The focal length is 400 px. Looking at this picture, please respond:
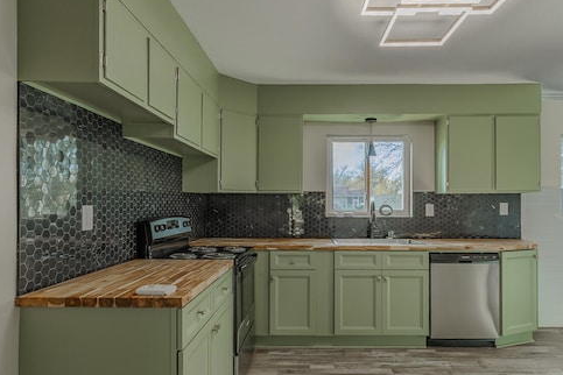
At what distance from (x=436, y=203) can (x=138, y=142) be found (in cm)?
284

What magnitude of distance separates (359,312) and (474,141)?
1.93m

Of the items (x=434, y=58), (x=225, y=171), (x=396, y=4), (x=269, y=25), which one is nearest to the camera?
(x=396, y=4)

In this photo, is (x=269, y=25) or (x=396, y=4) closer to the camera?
(x=396, y=4)

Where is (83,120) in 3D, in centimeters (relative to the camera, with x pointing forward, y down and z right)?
(214, -34, -100)

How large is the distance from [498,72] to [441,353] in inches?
96.5

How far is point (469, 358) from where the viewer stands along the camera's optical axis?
10.2ft

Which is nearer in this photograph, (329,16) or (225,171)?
(329,16)

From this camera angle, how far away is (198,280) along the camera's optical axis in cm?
196

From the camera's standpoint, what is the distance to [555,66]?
3.25m

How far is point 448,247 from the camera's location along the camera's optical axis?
336cm

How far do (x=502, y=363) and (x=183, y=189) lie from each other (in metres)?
3.01

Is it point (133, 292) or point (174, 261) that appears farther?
point (174, 261)

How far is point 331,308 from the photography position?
3435 mm

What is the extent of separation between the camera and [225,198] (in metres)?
4.13

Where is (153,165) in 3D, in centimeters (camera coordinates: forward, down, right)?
(307, -16, -94)

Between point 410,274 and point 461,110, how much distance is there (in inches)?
64.3

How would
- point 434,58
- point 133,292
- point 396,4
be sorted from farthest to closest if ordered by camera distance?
point 434,58 > point 396,4 > point 133,292

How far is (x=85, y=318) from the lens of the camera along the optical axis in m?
1.62

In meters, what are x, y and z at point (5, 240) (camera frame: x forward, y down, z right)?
(1.61, 0.20, -1.04)

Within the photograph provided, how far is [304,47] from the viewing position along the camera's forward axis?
9.76ft

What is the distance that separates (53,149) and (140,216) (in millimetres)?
985

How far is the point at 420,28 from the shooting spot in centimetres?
262
